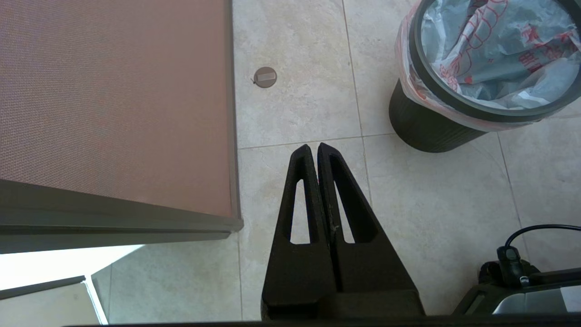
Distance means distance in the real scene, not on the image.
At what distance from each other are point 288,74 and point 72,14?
1.854ft

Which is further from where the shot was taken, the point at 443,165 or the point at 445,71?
the point at 443,165

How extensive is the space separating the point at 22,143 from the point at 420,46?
47.0 centimetres

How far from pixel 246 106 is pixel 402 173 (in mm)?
411

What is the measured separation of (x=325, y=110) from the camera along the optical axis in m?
0.73

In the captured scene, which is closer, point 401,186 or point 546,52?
point 546,52

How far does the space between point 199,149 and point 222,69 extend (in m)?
0.27

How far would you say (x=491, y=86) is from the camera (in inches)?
21.27

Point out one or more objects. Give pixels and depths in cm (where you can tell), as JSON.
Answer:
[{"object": "black bin", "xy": [421, 122], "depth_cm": 56.2}, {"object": "hoop", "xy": [499, 114]}]

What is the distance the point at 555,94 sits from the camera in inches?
16.04

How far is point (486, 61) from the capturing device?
0.51 metres

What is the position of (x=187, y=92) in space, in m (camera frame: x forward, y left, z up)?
(0.462, 0.159, 0.117)

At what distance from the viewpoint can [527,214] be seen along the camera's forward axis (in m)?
0.63

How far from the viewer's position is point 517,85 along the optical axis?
0.49 meters

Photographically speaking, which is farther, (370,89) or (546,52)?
(370,89)

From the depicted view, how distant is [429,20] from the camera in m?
0.45

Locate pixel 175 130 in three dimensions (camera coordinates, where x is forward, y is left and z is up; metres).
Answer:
(0.404, 0.155, 0.050)

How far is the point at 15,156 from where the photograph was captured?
6.90 inches
